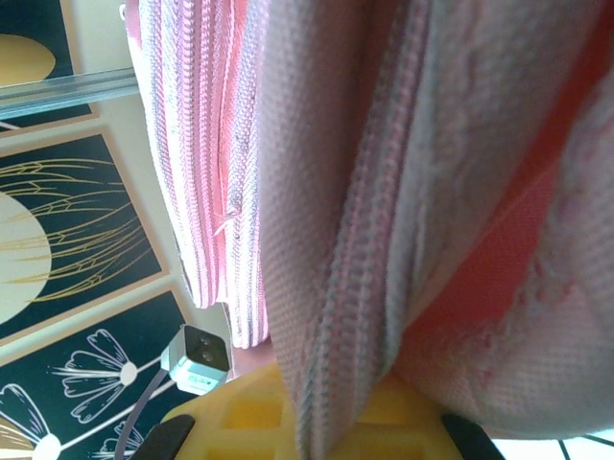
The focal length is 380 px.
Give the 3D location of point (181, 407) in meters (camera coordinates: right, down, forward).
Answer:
(-0.022, 0.030, 0.066)

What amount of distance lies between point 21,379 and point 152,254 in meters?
0.302

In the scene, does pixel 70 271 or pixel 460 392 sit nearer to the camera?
pixel 460 392

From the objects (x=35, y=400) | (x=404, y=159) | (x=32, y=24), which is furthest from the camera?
(x=35, y=400)

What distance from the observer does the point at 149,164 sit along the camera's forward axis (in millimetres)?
795

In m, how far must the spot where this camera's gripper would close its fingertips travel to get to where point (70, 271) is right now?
0.760

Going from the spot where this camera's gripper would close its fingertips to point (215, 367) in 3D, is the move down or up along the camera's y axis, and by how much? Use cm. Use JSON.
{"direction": "down", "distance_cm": 7.2}

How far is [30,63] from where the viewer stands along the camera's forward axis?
64.6 cm

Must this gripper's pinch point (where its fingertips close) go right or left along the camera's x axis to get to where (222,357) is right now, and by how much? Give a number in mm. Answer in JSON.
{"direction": "left", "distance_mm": 73}

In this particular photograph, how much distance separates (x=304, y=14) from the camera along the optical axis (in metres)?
0.047

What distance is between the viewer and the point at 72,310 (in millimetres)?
699

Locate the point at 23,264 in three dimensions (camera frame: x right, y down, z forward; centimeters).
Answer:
(-51.2, 5.6, 67.8)

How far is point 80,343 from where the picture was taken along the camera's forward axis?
2.284 feet

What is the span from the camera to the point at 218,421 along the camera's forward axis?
2.39 inches

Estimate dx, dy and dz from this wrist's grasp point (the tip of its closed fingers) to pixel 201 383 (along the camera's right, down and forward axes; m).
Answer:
(-0.086, 0.085, 0.208)

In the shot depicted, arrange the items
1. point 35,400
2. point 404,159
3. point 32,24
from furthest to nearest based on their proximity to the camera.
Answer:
point 35,400 > point 32,24 > point 404,159

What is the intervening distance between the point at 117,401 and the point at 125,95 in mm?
611

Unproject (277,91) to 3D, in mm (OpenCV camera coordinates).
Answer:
(-4, -20, 52)

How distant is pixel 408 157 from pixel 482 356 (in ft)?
0.120

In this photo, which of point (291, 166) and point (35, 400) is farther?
point (35, 400)

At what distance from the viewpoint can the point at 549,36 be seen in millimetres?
44

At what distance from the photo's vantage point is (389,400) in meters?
0.067

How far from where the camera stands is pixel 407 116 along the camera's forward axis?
49 millimetres

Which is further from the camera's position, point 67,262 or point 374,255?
point 67,262

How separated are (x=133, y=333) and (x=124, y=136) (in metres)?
0.401

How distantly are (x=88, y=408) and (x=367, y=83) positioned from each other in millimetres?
826

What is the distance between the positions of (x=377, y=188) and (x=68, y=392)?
32.14 inches
